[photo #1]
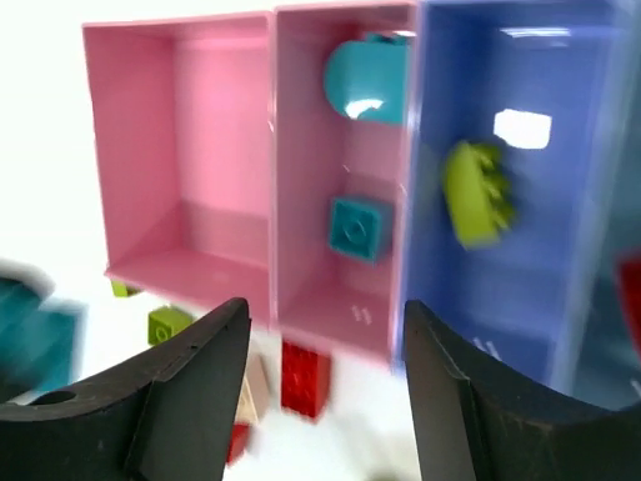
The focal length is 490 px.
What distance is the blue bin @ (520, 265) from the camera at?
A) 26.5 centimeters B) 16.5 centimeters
A)
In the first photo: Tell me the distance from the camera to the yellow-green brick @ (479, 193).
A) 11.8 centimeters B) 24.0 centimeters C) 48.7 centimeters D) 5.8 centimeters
B)
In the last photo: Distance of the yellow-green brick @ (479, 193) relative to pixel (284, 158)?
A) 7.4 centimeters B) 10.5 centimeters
B)
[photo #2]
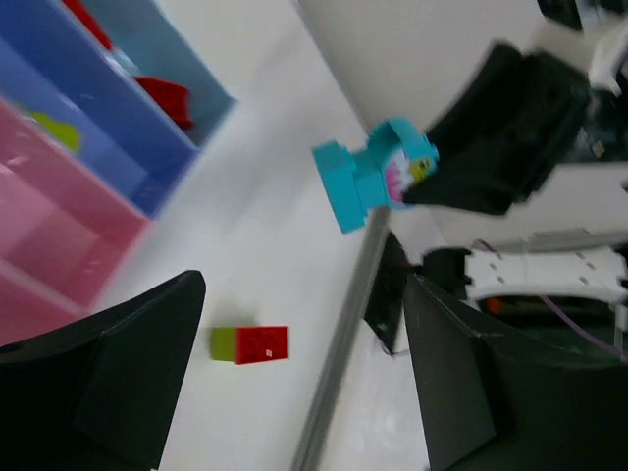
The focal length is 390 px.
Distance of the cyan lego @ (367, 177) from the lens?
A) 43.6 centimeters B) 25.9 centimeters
B)
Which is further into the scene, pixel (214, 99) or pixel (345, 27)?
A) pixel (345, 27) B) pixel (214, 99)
A)
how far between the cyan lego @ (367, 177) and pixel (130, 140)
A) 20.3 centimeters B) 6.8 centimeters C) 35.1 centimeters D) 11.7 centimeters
A)
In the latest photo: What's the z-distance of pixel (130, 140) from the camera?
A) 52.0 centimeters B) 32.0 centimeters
B)
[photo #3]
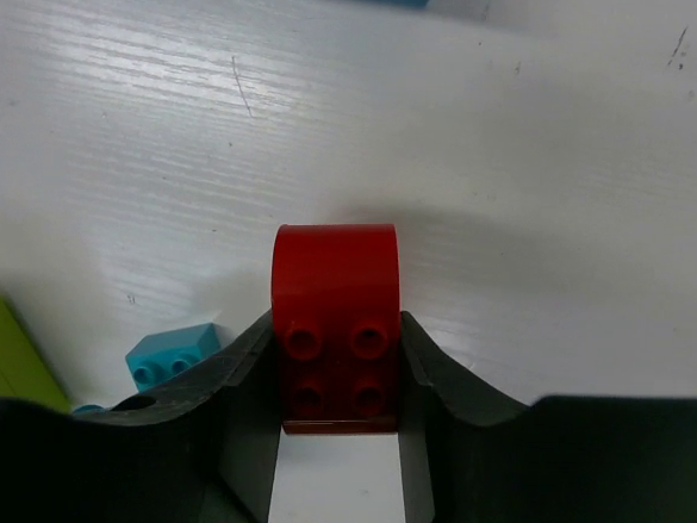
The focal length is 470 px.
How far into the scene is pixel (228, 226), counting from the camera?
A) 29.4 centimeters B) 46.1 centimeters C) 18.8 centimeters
C)
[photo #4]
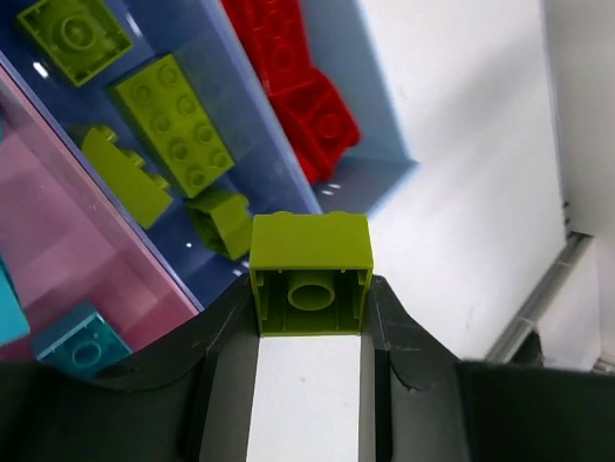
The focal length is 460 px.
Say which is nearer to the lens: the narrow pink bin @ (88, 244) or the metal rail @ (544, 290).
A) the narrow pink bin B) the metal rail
A)
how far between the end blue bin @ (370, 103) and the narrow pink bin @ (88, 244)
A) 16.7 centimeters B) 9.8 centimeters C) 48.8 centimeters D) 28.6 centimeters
A)
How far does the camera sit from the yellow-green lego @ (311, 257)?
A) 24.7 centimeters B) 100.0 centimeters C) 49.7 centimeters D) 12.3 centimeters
D)
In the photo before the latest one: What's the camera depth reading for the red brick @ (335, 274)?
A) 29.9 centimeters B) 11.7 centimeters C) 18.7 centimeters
B)
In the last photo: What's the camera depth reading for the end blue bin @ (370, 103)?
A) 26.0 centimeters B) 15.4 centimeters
A)
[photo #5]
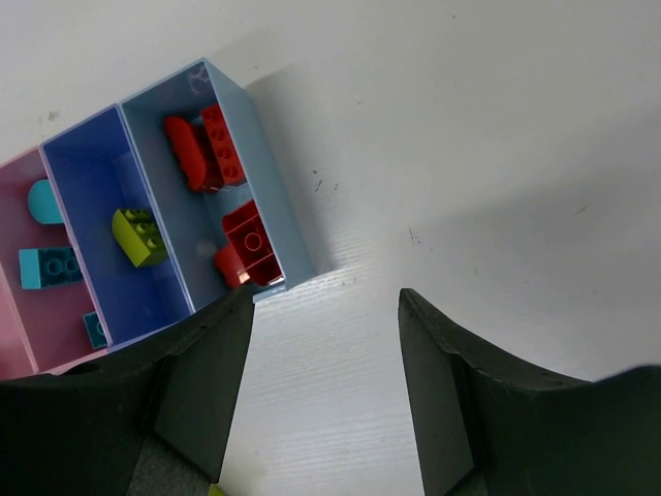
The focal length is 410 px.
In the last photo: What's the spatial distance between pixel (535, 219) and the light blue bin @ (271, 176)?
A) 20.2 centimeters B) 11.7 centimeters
A)
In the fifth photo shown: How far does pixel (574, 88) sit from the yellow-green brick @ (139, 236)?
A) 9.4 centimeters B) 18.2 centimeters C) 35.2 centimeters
C)
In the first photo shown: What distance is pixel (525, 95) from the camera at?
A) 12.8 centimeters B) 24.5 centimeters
B)
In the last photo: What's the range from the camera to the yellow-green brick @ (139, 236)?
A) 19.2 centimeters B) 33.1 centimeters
B)
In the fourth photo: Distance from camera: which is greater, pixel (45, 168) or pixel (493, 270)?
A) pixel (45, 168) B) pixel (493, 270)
B)
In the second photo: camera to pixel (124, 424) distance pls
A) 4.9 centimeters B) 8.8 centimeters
B)
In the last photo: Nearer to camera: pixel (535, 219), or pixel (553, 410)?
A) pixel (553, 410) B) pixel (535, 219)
A)
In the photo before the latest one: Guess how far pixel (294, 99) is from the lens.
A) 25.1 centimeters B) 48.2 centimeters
A)
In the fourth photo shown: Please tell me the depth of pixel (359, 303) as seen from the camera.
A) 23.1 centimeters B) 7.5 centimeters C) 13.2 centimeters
C)
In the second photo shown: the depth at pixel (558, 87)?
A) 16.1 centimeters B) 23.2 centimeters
B)
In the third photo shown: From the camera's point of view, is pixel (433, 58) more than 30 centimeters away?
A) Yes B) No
B)
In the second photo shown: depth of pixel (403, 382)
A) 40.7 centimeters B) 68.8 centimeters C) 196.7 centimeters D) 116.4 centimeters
B)
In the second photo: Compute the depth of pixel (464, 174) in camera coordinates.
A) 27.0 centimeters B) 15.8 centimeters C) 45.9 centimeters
A)
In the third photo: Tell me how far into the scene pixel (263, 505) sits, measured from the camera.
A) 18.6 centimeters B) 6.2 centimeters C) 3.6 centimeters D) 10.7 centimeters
D)
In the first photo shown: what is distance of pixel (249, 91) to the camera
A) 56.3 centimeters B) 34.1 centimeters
B)
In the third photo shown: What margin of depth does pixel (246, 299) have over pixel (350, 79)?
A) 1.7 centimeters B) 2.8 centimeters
B)
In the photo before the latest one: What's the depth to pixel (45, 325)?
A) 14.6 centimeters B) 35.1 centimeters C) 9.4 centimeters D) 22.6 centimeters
D)
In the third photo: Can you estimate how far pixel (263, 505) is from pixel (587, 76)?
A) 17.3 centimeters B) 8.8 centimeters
A)
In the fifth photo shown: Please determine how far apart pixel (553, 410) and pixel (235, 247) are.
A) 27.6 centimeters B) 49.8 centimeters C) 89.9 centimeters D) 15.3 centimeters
A)
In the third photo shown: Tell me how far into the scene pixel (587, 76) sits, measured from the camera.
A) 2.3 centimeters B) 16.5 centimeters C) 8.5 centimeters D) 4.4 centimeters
B)
